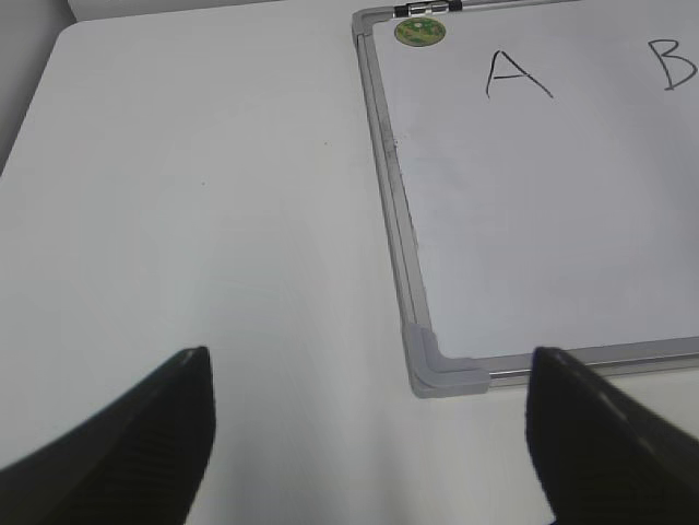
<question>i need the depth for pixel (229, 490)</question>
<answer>0.313m</answer>
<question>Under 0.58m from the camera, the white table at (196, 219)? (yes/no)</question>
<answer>Yes</answer>
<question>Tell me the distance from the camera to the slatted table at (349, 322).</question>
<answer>Slatted table not visible</answer>
